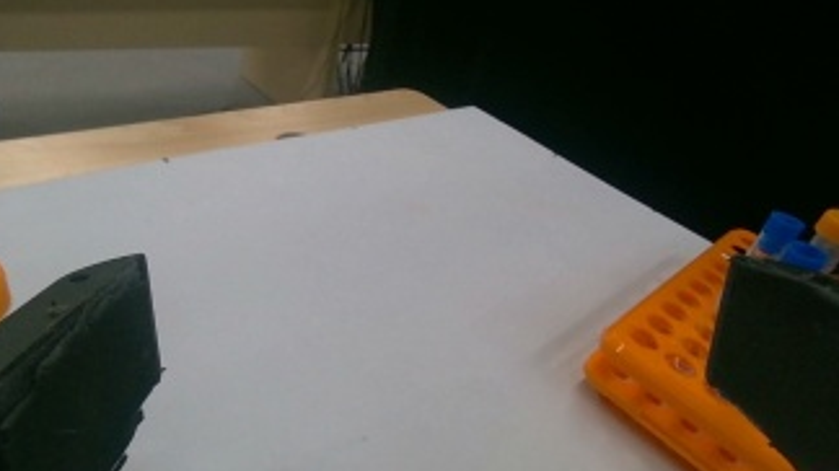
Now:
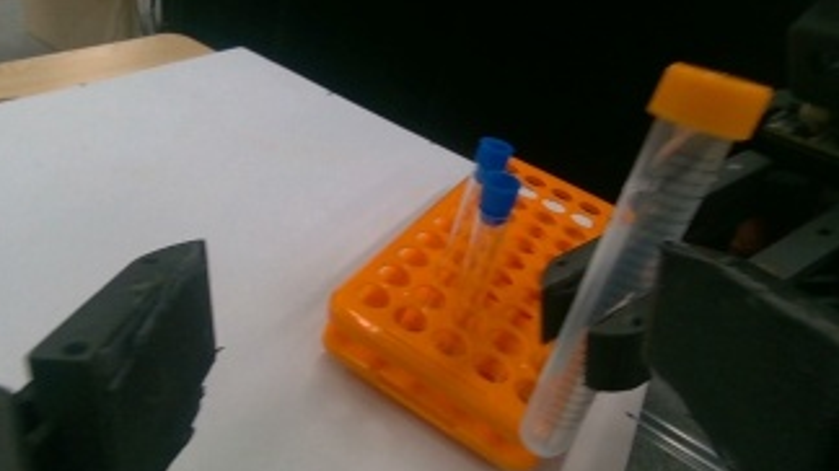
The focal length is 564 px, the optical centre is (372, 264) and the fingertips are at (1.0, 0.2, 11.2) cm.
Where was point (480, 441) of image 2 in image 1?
out of view
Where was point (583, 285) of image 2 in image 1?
out of view
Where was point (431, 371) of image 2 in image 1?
[702, 410]
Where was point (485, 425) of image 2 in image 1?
out of view
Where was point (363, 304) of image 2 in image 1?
[636, 341]
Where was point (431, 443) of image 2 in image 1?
out of view
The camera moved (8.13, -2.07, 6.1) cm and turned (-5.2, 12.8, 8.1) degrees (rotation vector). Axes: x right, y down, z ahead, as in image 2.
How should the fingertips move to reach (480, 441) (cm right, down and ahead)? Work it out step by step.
In image 1: out of view, so can't triangulate
Estimated depth: about 26.5 cm
Right of the camera = (x - centre x) * depth / focal length = (480 - 372) * 26.5 / 564 = 5.1 cm
Down from the camera = (y - centre y) * depth / focal length = (441 - 264) * 26.5 / 564 = 8.3 cm
From the fingertips = (right, down, depth) - fingertips = (5.1, 8.3, 26.5) - (1.0, 0.2, 11.2) = (4.1, 8.1, 15.3) cm
If I closed now, would that point be between the fingertips? no
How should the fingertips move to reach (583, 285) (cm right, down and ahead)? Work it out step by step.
In image 1: out of view, so can't triangulate
Estimated depth: about 14.5 cm
Right of the camera = (x - centre x) * depth / focal length = (583 - 372) * 14.5 / 564 = 5.4 cm
Down from the camera = (y - centre y) * depth / focal length = (285 - 264) * 14.5 / 564 = 0.5 cm
From the fingertips = (right, down, depth) - fingertips = (5.4, 0.5, 14.5) - (1.0, 0.2, 11.2) = (4.4, 0.3, 3.3) cm
If I closed now, would that point be between the fingertips? no
